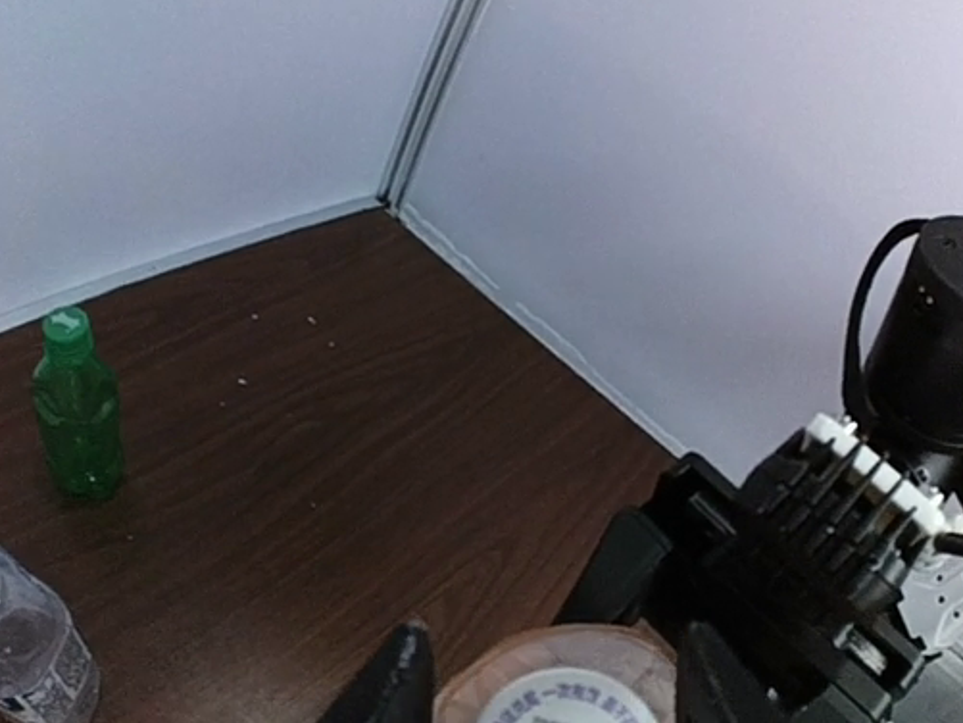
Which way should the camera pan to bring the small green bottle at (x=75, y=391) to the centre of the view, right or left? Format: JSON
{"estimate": "left"}
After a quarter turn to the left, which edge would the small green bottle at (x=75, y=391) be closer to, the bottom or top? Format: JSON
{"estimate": "bottom"}
